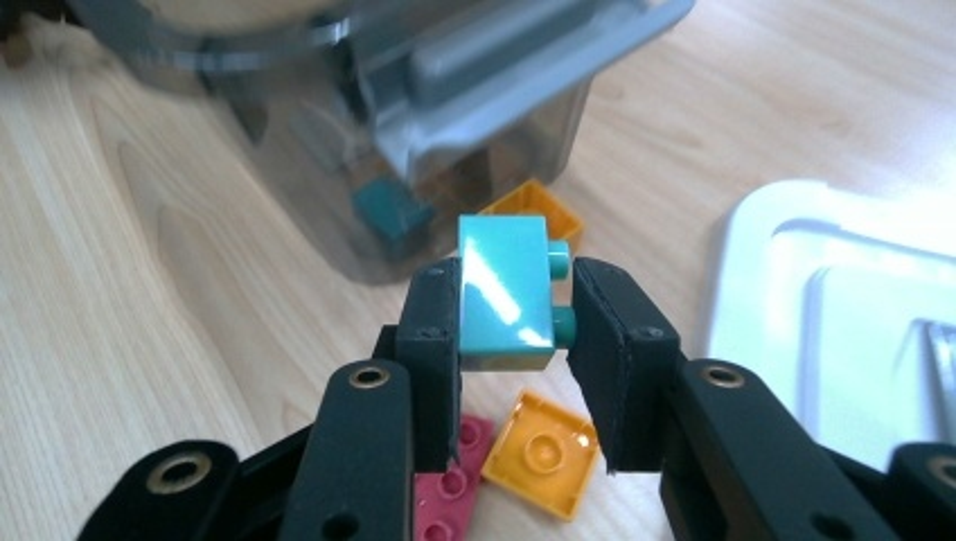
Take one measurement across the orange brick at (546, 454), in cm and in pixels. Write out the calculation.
Real span ≈ 3.2 cm
Edge pixels: (499, 431), (590, 477)
Span in the image = √((590 - 499)² + (477 - 431)²) = 102 px
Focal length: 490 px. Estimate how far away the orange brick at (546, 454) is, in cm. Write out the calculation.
Distance = focal length · real span / span in the image = 490 · 3.2 / 102 = 15.4 cm
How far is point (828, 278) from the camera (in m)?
0.19
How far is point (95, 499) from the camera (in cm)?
17.2
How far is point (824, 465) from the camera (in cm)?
5.4
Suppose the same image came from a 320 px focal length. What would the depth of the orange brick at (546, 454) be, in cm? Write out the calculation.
Distance = focal length · real span / span in the image = 320 · 3.2 / 102 = 10.0 cm
